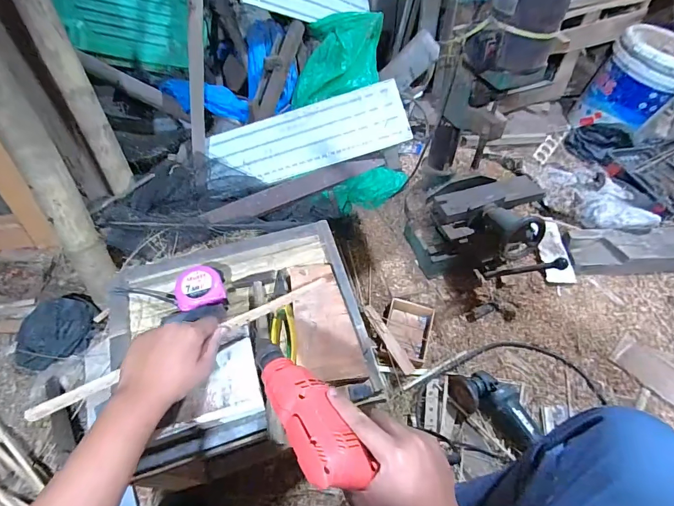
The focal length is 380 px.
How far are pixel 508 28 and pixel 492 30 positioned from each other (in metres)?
0.026

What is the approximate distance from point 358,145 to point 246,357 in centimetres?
84.5

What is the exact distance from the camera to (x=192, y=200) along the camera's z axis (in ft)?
3.705

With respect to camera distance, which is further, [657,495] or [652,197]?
[652,197]

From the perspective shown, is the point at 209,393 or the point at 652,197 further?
the point at 652,197

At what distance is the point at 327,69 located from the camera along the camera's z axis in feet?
4.084

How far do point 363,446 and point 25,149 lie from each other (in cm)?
92.2

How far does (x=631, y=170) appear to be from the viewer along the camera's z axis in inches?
52.09

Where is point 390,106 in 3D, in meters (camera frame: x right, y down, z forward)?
(0.175, -0.479, 1.237)

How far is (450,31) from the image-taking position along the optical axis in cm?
77.4

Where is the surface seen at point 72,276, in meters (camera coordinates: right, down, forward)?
(-0.789, 0.071, 1.118)

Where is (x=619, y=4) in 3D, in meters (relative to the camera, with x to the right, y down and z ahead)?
(0.969, -0.853, 1.311)

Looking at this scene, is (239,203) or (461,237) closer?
(461,237)

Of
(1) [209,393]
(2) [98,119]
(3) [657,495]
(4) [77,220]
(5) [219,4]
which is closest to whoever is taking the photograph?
(3) [657,495]

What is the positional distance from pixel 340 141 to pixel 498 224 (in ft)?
1.817

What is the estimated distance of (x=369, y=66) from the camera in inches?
50.42

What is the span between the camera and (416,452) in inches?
14.74

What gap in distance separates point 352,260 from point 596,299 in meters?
0.696

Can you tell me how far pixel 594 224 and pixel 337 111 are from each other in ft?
2.877

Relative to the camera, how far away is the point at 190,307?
2.016 ft

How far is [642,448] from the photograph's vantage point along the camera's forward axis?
0.395 m

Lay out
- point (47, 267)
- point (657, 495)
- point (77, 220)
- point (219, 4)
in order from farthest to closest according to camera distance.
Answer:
1. point (219, 4)
2. point (47, 267)
3. point (77, 220)
4. point (657, 495)

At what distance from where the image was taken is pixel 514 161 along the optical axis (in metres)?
1.281
